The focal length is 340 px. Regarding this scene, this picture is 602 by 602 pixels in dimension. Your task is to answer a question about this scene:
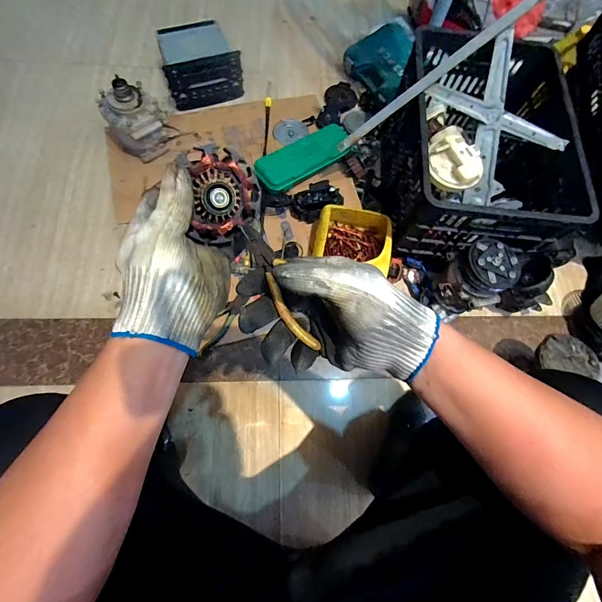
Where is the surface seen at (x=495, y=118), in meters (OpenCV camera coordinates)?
(0.405, -0.379, 0.709)

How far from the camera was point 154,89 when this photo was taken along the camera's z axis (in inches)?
40.66

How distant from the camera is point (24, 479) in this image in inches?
8.08

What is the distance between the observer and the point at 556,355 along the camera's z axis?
713 millimetres

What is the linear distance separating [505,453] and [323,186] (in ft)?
2.491

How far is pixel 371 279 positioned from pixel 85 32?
1450mm

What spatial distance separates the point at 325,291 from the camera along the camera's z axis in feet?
0.804

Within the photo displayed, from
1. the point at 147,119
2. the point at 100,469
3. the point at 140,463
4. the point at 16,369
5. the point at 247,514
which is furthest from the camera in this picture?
the point at 147,119

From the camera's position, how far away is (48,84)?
1.011m

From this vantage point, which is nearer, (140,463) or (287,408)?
(140,463)

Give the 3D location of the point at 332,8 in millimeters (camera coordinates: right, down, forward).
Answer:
(114, -1050, 1223)

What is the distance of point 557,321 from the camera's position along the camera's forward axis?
0.908 metres

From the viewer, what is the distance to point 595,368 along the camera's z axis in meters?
0.705

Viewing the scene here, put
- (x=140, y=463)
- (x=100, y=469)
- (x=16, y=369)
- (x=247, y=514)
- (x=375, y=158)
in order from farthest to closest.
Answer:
1. (x=375, y=158)
2. (x=16, y=369)
3. (x=247, y=514)
4. (x=140, y=463)
5. (x=100, y=469)

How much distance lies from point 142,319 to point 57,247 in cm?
81.1

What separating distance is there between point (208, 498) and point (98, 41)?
1393 millimetres

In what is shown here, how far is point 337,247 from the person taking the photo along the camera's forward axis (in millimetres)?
858

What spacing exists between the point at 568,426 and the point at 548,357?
22.34 inches

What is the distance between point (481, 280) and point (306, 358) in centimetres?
55.0

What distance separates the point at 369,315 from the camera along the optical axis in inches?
9.49

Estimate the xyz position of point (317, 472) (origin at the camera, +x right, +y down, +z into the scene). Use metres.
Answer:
(0.035, 0.364, 0.726)

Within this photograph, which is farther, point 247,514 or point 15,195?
point 15,195

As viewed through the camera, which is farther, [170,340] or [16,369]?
[16,369]
